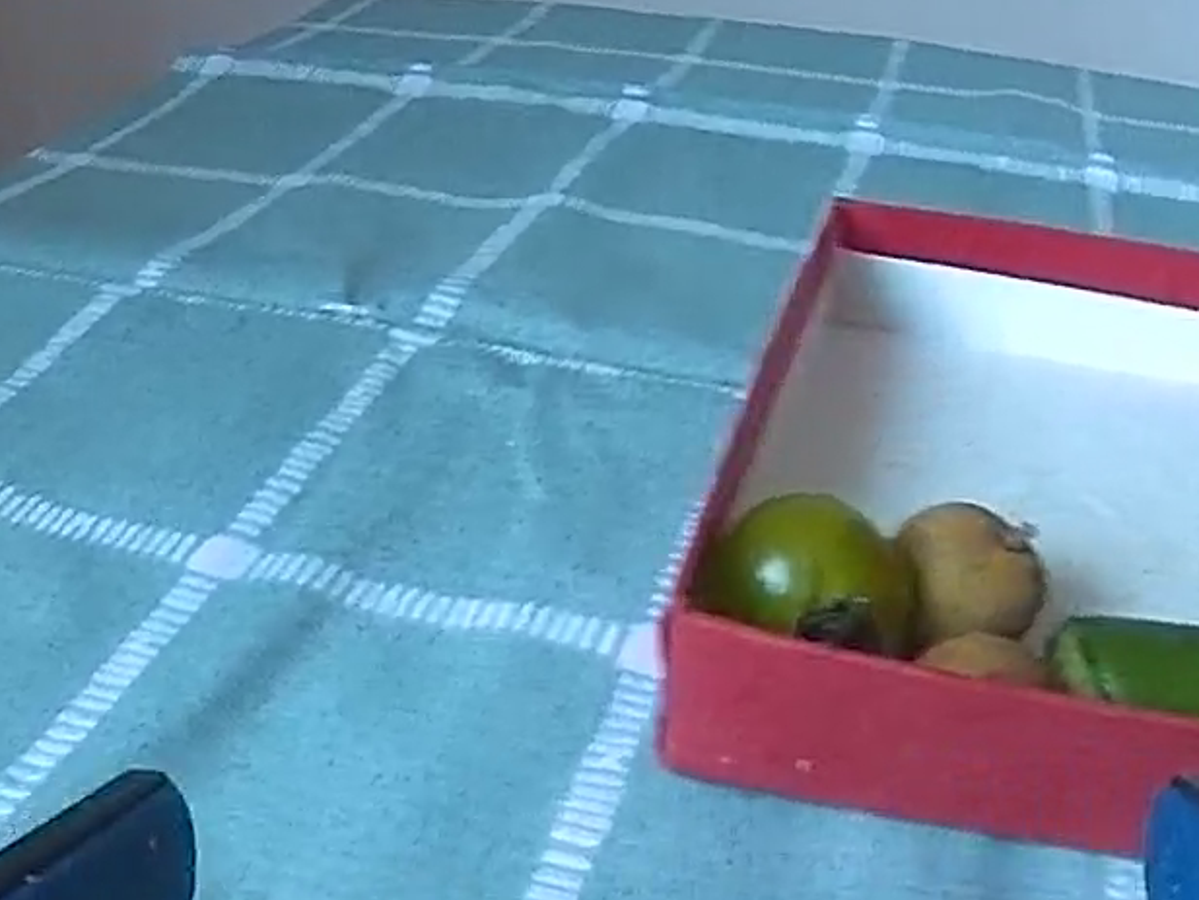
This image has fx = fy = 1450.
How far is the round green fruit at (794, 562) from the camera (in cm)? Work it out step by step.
True span ≈ 3.5 cm
Edge pixels: (710, 545), (914, 588)
Span in pixels = √((914 − 710)² + (588 − 545)²) = 208 px
Depth = focal length × true span ÷ span in pixels = 1450 × 3.5 ÷ 208 = 24.4 cm
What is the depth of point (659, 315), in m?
0.396
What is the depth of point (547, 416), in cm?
34.3
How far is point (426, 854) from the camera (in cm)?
22.1
